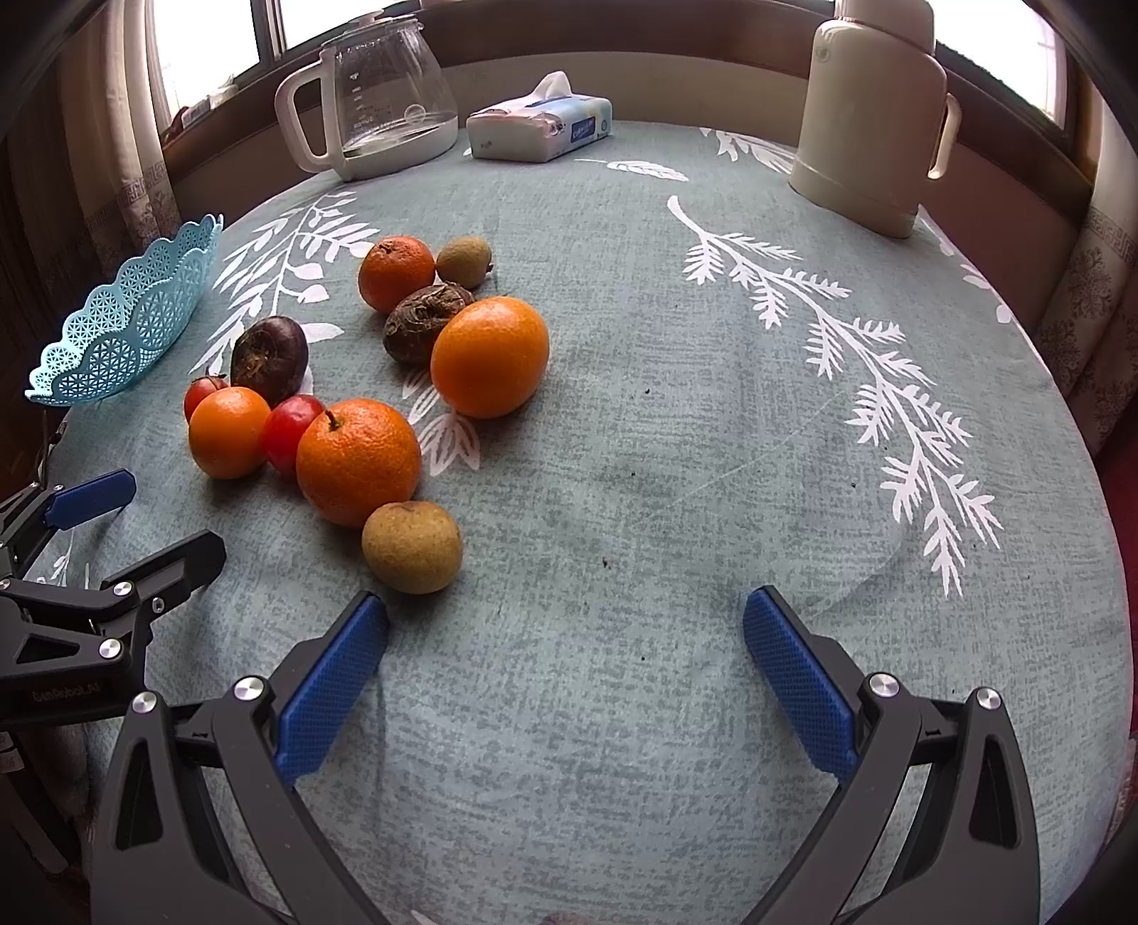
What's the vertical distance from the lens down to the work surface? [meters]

0.11 m

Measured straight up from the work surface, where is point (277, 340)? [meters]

0.02 m

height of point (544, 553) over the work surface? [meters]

0.00 m

